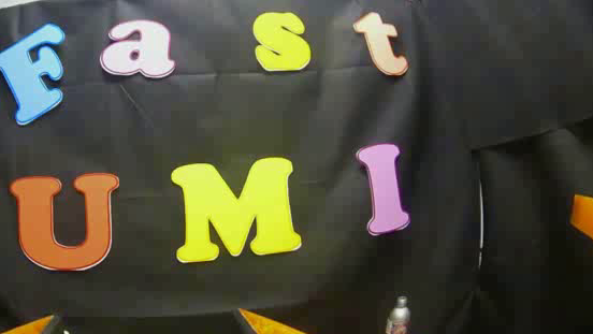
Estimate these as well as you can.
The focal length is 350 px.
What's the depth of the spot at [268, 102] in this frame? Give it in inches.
36.4
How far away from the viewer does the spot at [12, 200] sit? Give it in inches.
24.8
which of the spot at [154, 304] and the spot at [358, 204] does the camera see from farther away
spot at [358, 204]
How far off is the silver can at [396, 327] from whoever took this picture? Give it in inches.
27.5
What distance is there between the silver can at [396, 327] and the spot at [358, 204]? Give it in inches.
14.5
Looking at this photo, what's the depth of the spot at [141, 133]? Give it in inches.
31.1
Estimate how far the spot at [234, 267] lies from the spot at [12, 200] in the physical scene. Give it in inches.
23.6
